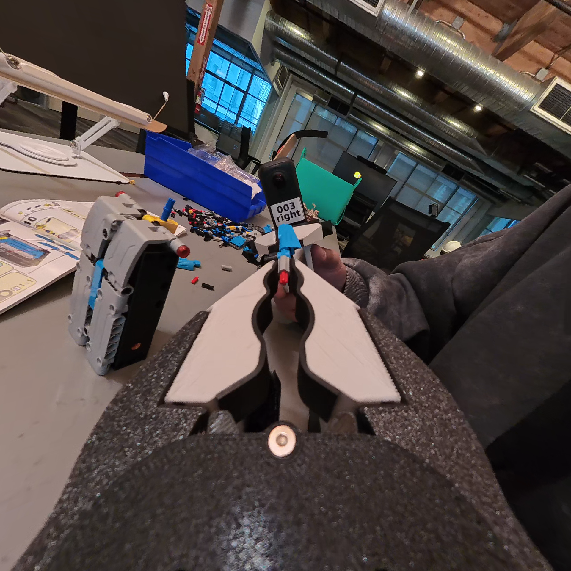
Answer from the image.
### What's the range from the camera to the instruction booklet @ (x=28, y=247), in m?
Approximately 0.216 m

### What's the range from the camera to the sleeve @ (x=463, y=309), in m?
Approximately 0.335 m

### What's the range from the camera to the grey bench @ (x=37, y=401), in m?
Approximately 0.145 m

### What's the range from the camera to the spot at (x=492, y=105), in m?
Approximately 2.993 m

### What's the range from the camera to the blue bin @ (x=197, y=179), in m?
Approximately 0.584 m

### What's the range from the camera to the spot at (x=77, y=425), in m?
Approximately 0.145 m

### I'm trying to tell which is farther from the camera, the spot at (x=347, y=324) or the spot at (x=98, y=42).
The spot at (x=98, y=42)

